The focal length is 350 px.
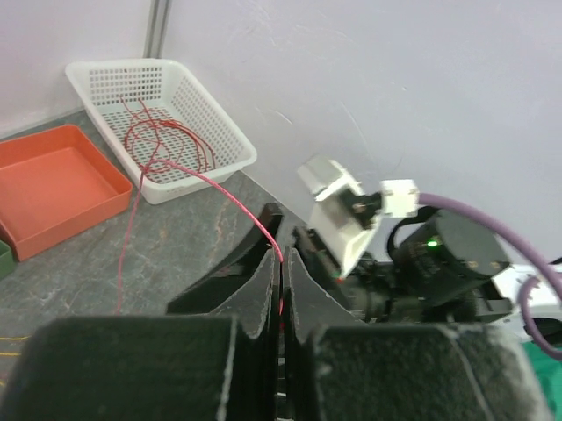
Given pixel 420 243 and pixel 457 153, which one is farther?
pixel 457 153

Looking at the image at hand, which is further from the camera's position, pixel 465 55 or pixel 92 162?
pixel 92 162

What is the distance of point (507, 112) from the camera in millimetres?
561

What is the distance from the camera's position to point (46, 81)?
0.651 m

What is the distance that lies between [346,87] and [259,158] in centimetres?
28.3

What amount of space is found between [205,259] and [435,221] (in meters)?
0.501

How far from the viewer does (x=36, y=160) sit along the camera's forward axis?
24.47 inches

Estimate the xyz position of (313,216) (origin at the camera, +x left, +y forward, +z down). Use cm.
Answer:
(-2.1, 26.4, 0.3)

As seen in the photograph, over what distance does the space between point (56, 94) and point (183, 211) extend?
0.351 meters

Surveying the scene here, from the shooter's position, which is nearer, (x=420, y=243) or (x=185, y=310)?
(x=420, y=243)

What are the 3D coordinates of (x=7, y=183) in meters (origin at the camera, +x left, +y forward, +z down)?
(0.470, 0.574, -0.048)

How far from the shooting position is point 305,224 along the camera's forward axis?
831mm

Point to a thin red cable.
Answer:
[211,181]

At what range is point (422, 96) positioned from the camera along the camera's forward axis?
23.90 inches

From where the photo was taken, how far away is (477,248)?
234 mm

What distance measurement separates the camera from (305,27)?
0.640 m

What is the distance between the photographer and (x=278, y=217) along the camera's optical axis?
269 mm

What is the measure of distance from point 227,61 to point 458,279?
0.692 m
